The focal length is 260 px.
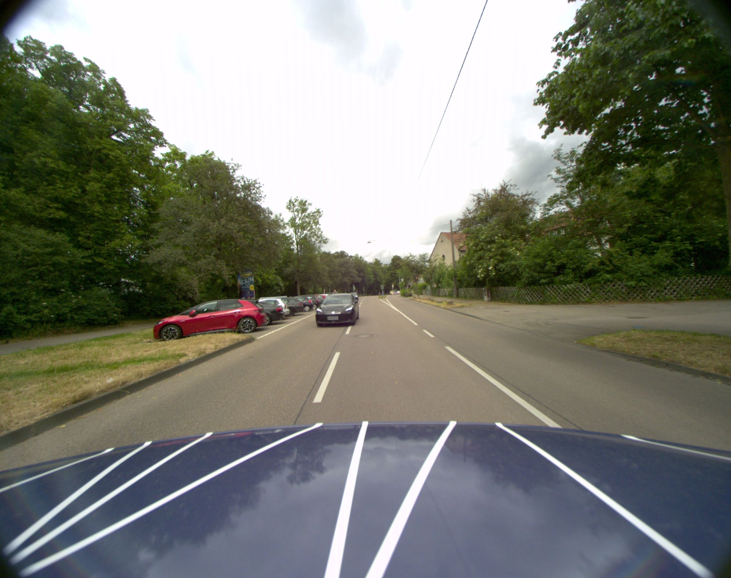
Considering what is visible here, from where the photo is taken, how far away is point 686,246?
12.6m

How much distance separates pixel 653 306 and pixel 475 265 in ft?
39.4

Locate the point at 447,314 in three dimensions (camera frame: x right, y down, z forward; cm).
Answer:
(535, 164, 1687)

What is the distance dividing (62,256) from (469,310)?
22502 millimetres

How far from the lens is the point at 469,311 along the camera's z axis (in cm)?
1657

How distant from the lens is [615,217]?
47.0 ft

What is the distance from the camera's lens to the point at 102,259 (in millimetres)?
15141

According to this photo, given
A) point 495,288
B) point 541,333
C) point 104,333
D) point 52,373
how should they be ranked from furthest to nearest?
1. point 495,288
2. point 104,333
3. point 541,333
4. point 52,373

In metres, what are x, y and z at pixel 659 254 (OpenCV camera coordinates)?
(15.09, -1.78, 13.34)

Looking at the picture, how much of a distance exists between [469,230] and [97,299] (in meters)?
25.5

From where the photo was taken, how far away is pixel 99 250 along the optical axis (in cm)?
1505

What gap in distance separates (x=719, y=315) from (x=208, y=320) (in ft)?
61.7

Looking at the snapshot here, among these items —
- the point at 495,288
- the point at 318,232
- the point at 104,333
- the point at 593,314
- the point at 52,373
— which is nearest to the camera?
the point at 52,373

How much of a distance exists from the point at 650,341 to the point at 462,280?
78.6ft

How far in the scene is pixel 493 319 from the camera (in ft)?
41.4

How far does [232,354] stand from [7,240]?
13.2 metres

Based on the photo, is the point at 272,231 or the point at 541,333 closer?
the point at 541,333

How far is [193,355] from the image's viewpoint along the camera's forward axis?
6.56 metres

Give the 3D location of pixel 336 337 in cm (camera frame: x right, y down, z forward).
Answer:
(-108, 180, 967)

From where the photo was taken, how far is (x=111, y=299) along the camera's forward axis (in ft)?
51.6

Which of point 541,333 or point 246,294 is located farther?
point 246,294

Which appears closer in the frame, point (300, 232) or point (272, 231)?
point (272, 231)

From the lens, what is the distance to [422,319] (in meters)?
14.7
